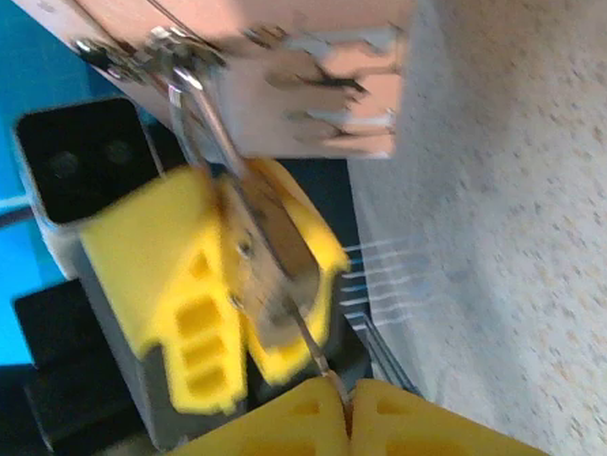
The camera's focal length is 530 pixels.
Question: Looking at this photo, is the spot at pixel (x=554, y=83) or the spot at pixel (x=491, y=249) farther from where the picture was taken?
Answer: spot at pixel (x=491, y=249)

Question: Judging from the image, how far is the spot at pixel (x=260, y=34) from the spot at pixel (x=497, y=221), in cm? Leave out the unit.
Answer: 14.2

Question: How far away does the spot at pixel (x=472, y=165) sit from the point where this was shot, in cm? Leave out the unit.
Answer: 23.9

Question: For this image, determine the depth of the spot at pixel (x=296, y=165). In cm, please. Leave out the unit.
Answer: 70.7

